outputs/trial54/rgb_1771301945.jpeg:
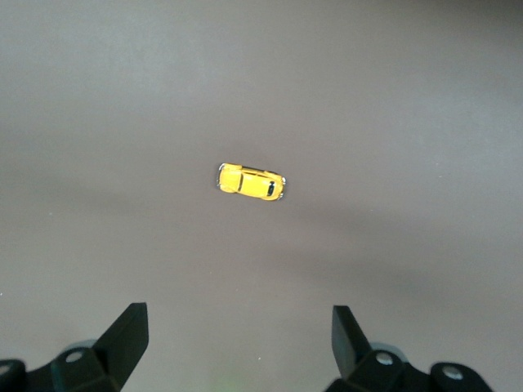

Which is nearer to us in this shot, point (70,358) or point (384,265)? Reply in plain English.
Point (70,358) and point (384,265) differ in depth, and the closer of them is point (70,358).
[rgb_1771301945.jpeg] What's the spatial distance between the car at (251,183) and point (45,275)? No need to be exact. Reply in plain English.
The estimated distance from point (45,275) to the car at (251,183) is 428 millimetres.
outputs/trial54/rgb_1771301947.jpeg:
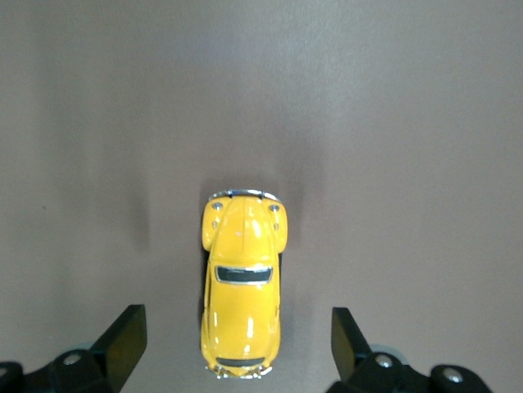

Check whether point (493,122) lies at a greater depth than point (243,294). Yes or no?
yes
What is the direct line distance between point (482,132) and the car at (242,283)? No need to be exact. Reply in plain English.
The distance separating point (482,132) and the car at (242,283) is roughly 170 millimetres.
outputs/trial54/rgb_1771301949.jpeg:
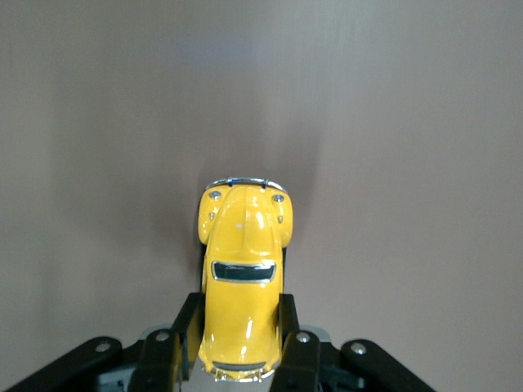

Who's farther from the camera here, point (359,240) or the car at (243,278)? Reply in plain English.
Between point (359,240) and the car at (243,278), the greater distance from the camera belongs to point (359,240).
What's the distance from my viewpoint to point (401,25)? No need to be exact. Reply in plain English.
Point (401,25) is at a depth of 160 millimetres.
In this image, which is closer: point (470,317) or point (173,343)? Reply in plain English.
Of point (470,317) and point (173,343), the shallower in depth is point (173,343).
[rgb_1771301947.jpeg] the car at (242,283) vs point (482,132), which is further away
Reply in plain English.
Of the pair the car at (242,283) and point (482,132), the one farther out is point (482,132).
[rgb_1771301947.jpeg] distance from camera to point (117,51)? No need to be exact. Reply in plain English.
The camera sees point (117,51) at a depth of 171 millimetres.
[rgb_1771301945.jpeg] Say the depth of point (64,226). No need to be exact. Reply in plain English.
The camera is separated from point (64,226) by 559 millimetres.
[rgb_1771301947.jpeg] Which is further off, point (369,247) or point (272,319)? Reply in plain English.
Of point (369,247) and point (272,319), the one with the larger depth is point (369,247).
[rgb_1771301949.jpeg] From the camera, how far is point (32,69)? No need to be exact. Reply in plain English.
The camera is separated from point (32,69) by 148 millimetres.
